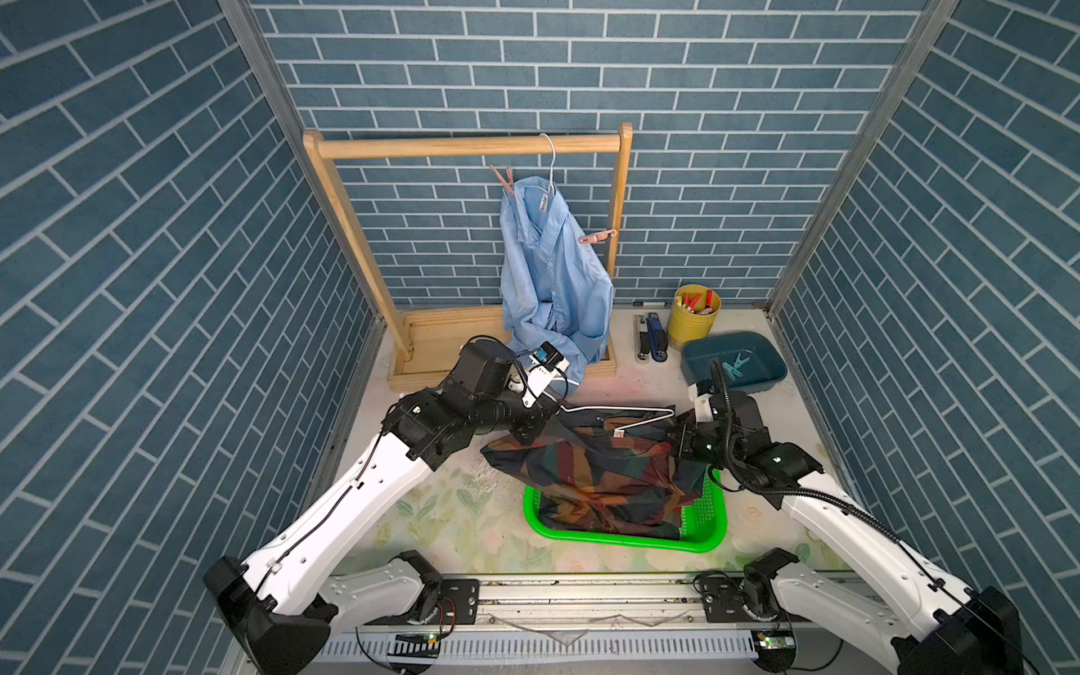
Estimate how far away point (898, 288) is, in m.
0.818
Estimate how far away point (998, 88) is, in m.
0.631
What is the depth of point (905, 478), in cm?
79.8
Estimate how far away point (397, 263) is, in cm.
115.9
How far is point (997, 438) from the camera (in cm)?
63.0
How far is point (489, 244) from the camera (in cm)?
111.3
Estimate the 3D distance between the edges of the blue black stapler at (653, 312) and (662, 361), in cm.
14.4
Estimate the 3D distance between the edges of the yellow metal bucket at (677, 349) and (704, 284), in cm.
18.0
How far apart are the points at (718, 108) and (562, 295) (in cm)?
50.6
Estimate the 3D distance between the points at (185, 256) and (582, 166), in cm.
73.9
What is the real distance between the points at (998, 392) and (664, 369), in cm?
61.0
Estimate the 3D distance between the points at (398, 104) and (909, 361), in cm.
112.4
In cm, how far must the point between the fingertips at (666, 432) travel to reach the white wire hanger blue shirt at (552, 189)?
51.7
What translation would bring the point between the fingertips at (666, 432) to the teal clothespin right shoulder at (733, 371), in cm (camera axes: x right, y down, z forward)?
24.0, -10.3, 25.8
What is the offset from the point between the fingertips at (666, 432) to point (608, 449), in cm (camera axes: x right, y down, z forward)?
-12.1, 2.1, -5.4
